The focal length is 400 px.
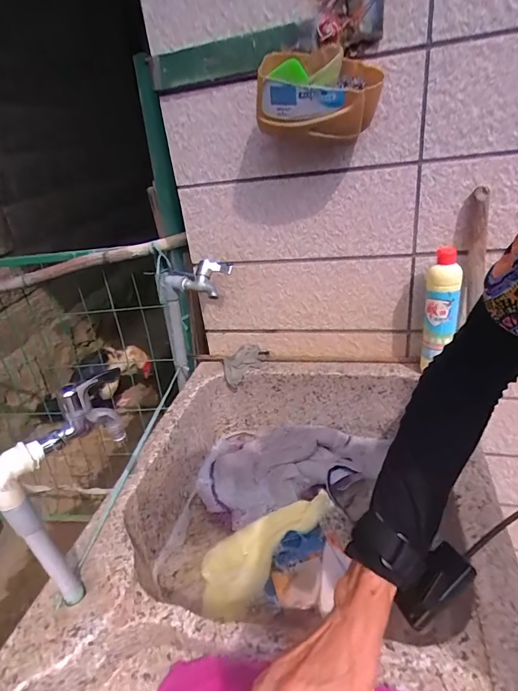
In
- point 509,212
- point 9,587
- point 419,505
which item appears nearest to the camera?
point 419,505

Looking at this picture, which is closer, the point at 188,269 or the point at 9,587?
the point at 188,269

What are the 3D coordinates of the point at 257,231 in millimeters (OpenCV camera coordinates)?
(-3, -222, 786)

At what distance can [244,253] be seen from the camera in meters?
0.808

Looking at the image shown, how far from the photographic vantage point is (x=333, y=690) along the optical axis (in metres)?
0.291

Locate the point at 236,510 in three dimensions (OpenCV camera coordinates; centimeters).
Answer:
(-4.3, 31.0, 75.2)

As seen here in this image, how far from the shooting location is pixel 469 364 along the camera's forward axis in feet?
1.087

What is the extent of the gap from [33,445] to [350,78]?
621mm

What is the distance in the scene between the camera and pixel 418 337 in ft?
2.578

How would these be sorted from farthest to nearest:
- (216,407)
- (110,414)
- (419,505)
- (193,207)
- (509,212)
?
(216,407), (193,207), (509,212), (110,414), (419,505)

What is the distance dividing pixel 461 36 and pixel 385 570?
67.7cm

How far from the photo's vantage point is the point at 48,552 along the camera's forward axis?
16.91 inches

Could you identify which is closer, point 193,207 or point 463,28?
point 463,28

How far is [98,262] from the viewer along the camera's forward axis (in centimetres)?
103.9

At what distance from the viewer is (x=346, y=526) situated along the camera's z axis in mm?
690

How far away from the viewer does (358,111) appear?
0.567 meters

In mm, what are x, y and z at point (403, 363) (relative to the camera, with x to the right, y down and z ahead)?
(292, 36, 814)

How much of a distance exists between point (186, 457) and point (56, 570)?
0.365 metres

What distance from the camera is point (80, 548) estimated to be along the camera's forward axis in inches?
21.09

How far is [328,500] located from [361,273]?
0.429m

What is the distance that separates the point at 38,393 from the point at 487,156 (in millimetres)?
2101

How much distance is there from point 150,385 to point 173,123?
6.477 feet

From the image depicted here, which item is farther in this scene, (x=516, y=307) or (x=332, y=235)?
(x=332, y=235)
